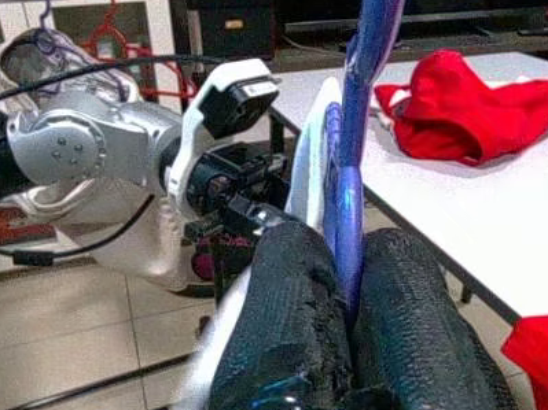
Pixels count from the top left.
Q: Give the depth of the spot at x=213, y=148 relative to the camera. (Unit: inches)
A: Around 14.5 in
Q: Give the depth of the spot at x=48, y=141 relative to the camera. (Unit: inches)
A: Around 15.2 in
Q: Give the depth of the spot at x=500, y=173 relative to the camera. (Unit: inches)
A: Around 27.9 in
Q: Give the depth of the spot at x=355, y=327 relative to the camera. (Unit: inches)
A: Around 3.0 in
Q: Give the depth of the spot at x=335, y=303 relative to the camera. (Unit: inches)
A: Around 2.8 in
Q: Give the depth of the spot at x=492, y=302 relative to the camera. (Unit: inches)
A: Around 18.7 in
